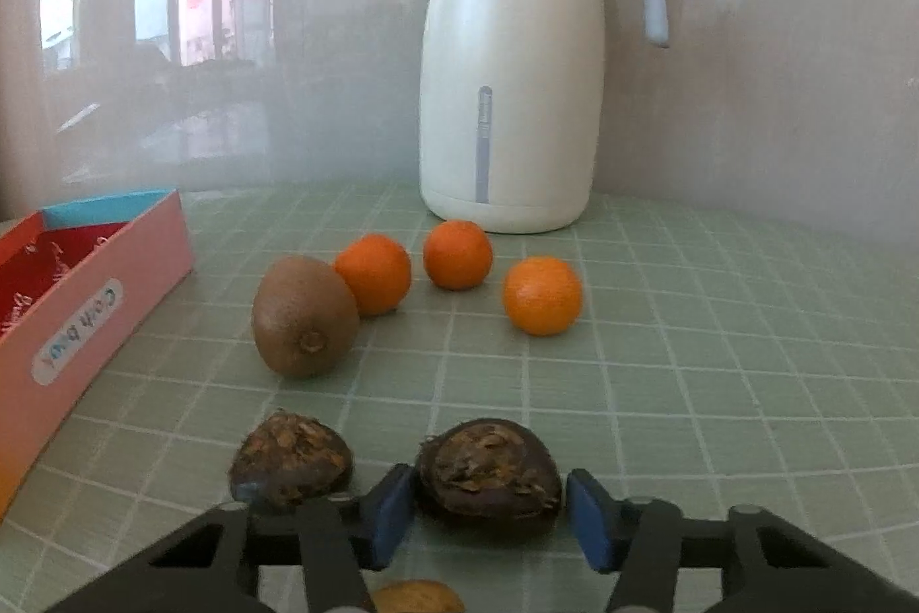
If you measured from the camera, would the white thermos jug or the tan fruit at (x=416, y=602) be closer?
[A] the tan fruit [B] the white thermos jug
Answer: A
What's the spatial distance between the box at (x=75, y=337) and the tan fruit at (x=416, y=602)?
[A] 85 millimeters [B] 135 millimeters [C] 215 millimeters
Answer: C
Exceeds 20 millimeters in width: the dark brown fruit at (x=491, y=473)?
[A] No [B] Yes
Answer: B
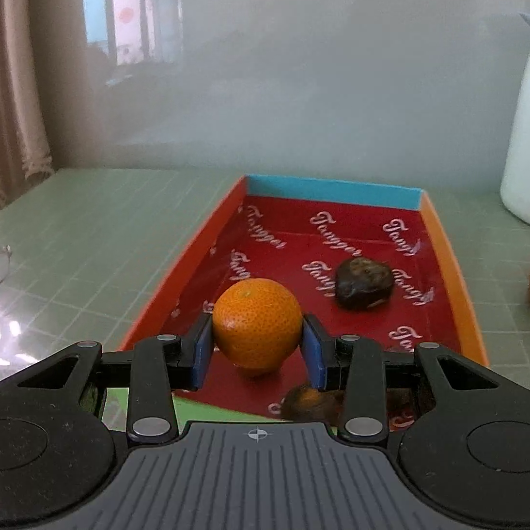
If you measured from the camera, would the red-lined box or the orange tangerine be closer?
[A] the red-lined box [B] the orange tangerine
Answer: B
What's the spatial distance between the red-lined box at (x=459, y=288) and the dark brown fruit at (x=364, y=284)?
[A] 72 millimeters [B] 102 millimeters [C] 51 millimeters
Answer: A
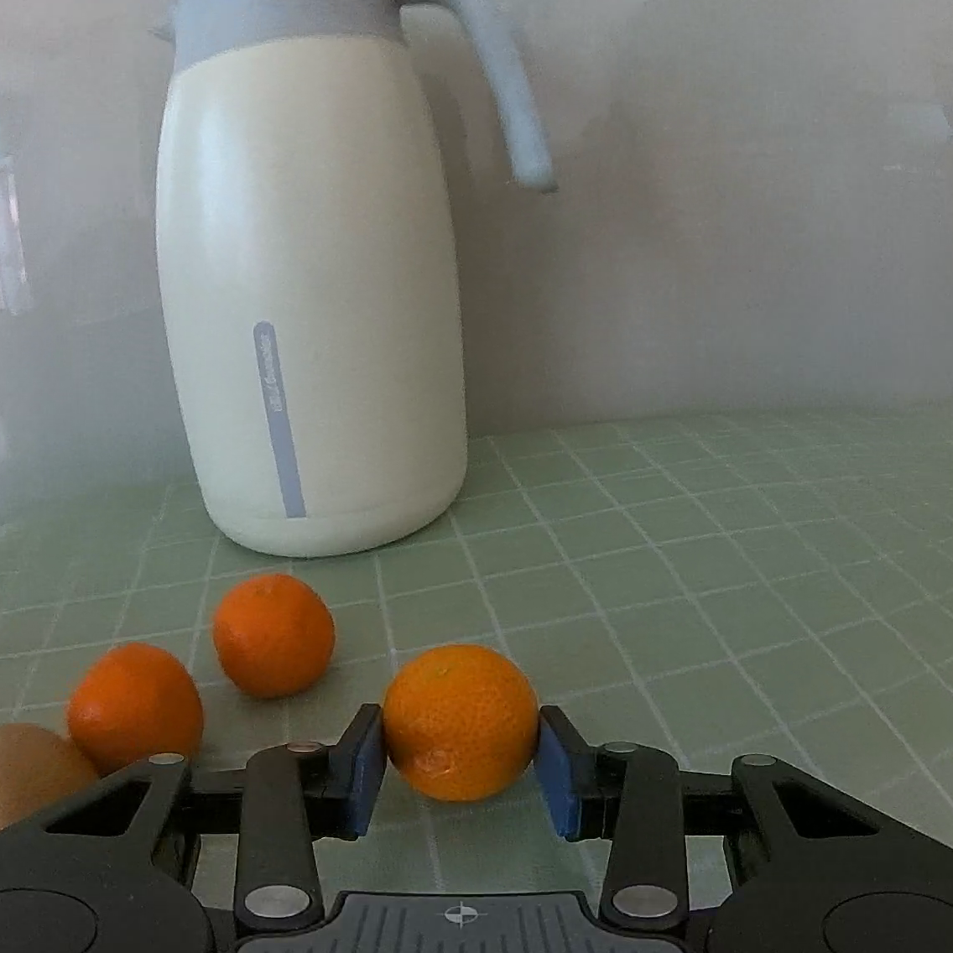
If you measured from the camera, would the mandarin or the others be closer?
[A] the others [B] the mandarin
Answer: B
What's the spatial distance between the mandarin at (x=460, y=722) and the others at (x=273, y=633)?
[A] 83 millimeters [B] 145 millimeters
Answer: A
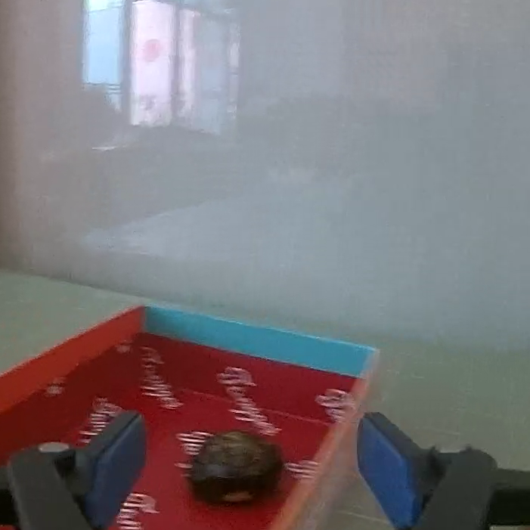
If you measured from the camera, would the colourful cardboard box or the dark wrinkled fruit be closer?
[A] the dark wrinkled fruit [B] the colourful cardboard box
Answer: A
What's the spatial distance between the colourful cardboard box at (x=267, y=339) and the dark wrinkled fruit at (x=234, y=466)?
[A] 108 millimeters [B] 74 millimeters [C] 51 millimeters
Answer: A
